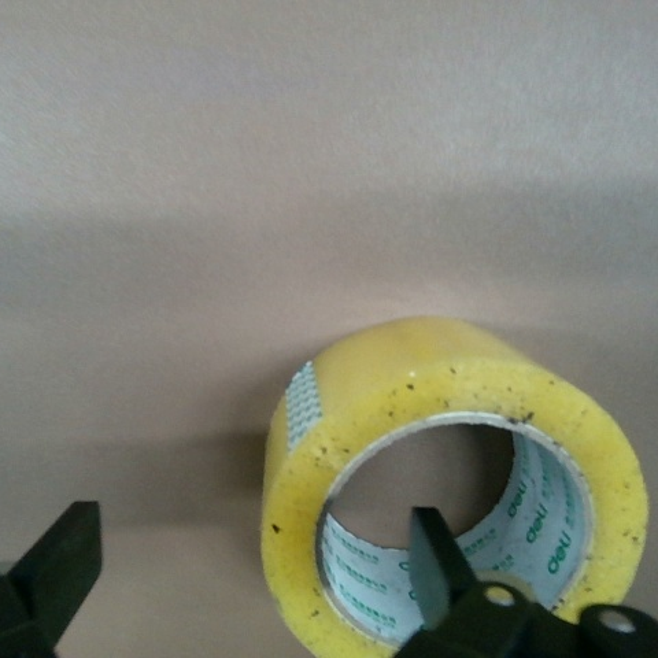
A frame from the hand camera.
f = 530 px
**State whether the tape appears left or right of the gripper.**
right

